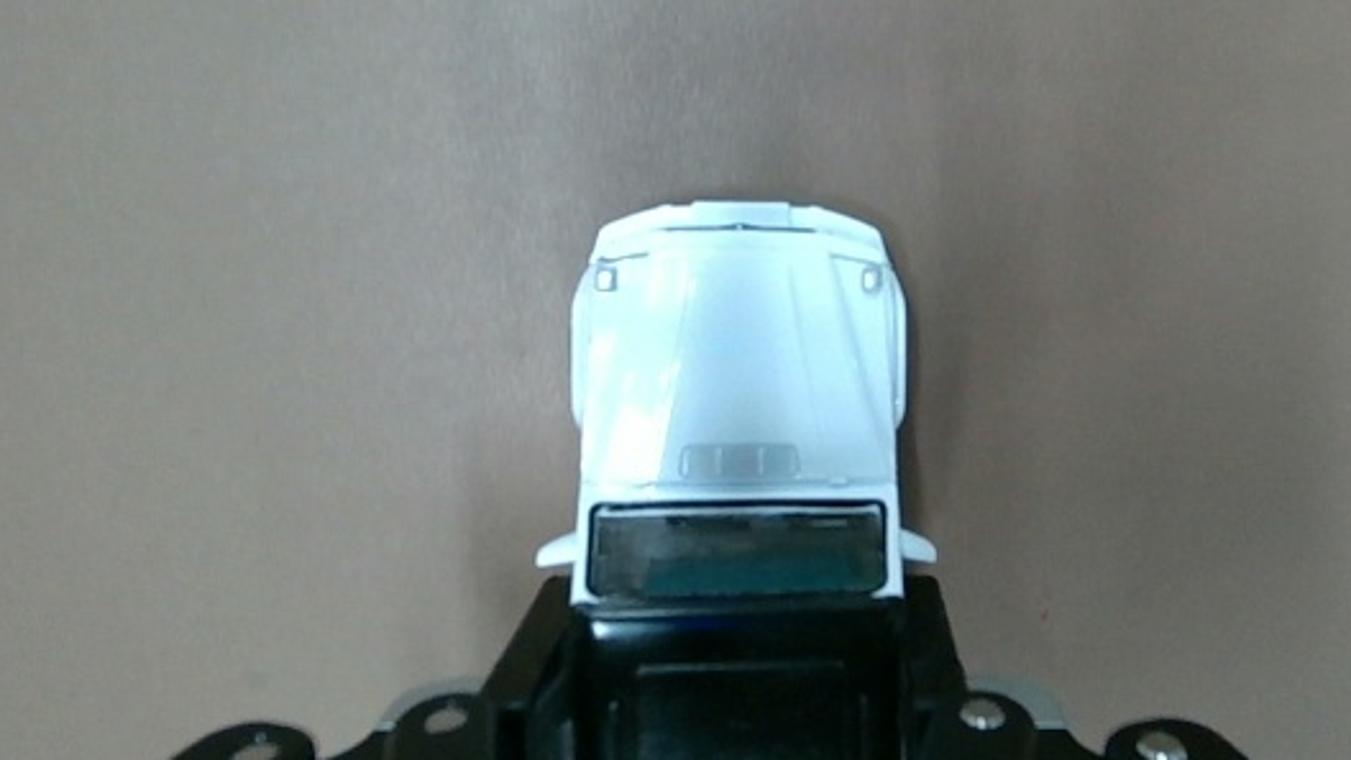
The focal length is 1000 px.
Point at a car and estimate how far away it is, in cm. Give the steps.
Location: (738, 328)
Endpoints: (726, 202), (738, 596)
Size in the image = √((738 - 726)² + (596 - 202)²) = 394 px
Physical size ≈ 5.8 cm
Depth = focal length × physical size / size in the image = 1000 × 5.8 / 394 = 14.7 cm
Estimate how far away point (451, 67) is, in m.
0.17
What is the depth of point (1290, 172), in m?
0.17
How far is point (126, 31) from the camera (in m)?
0.17
